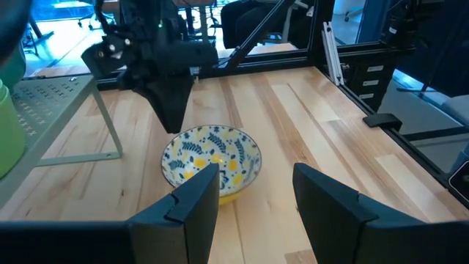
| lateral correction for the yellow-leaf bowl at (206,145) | left |
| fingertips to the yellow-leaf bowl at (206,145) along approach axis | 22.1cm |
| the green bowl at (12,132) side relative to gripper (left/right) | left |
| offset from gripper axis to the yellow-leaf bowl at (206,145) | left 5.4cm, down 7.7cm |
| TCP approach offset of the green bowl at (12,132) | 7.1cm |
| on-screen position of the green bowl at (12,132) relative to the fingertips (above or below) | above |
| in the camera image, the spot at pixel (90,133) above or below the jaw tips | above |
